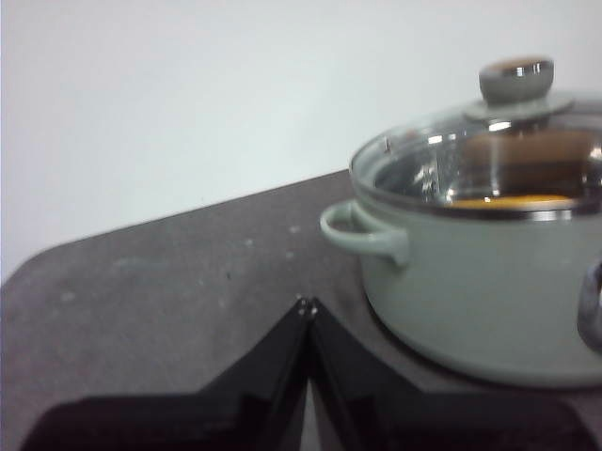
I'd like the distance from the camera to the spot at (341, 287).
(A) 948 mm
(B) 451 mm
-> B
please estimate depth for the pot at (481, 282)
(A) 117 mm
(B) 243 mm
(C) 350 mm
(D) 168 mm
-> B
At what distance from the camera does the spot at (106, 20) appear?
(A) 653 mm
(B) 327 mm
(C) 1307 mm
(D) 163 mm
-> A
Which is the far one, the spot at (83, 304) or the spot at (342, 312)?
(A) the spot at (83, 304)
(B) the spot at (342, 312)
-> A
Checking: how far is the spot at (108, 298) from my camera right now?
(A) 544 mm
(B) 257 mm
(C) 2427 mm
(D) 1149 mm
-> A
